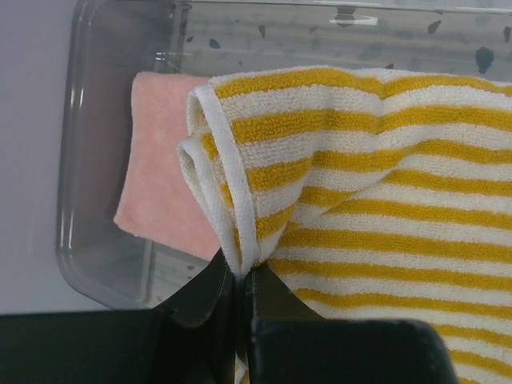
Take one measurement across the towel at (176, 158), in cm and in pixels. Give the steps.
Physical size: about 18.5 cm
Endpoints: (165, 244), (188, 76)
Size in the image = sqrt((188 - 165)^2 + (244 - 76)^2) = 170 px
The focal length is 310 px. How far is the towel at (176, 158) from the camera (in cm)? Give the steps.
Depth = focal length * physical size / size in the image = 310 * 18.5 / 170 = 33.7 cm
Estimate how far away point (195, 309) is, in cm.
7.2
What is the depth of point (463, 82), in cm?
14.7
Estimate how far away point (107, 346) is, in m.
0.031
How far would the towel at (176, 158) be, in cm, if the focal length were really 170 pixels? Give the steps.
Depth = focal length * physical size / size in the image = 170 * 18.5 / 170 = 18.5 cm
